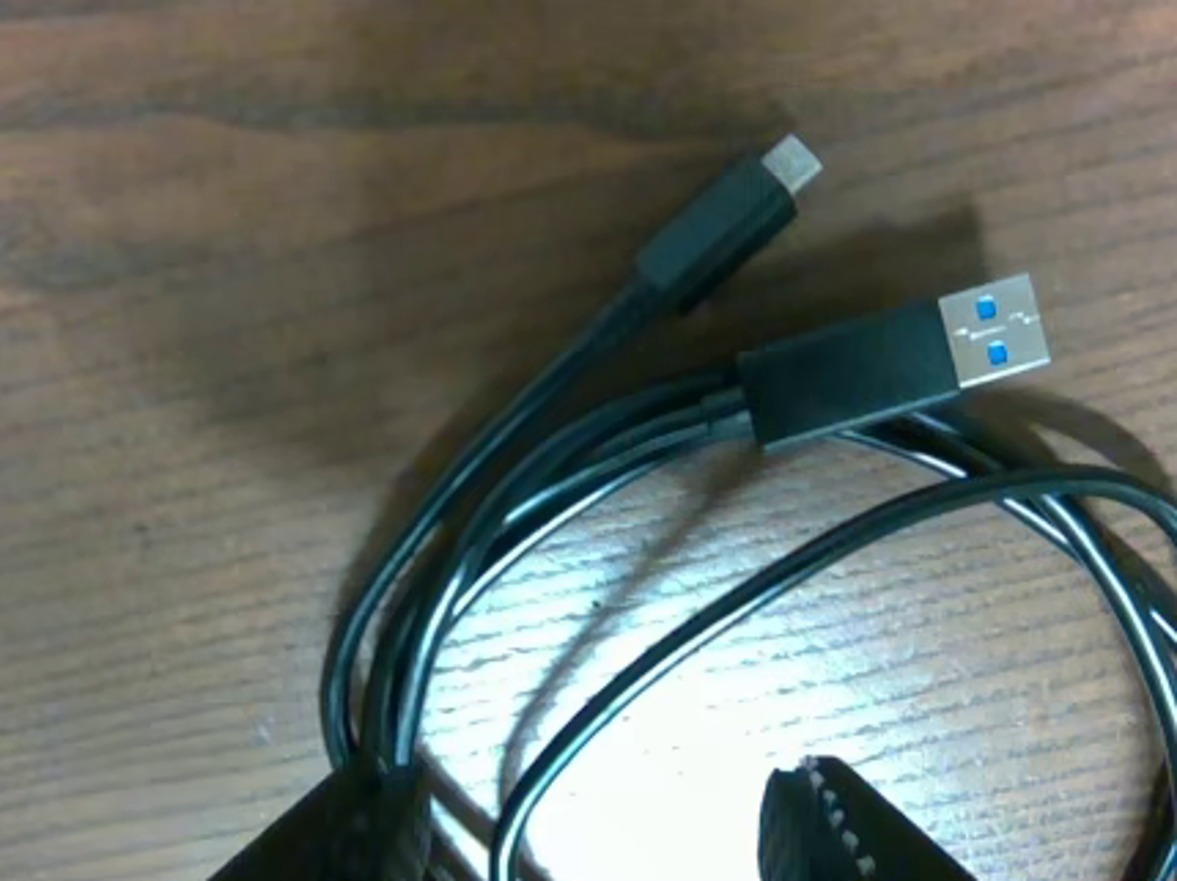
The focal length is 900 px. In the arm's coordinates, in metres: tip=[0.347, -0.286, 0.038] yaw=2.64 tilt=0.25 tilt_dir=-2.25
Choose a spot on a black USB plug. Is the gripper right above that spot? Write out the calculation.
Black USB plug: pixel (838, 380)
Where the gripper would land: (577, 651)
Gap right in the image ≈ 0.033 m
Gap up in the image ≈ 0.043 m
Image right, in the arm's axes = (cos(yaw), sin(yaw)) = (cos(2.64), sin(2.64)) = (-0.877, 0.481)
Image up, in the arm's axes = (-sin(yaw), cos(yaw)) = (-0.481, -0.877)
Move = gap right * image right + gap up * image up = 0.033 * (-0.877, 0.481) + 0.043 * (-0.481, -0.877) = (-0.050, -0.022) m
New position = tip + move = (0.347, -0.286) + (-0.050, -0.022) = (0.297, -0.308) m
Distance to move = sqrt((-0.050)^2 + (-0.022)^2) = 0.055 m
Lined up (within 0.02 m)? 0.055 >= 0.02, so no
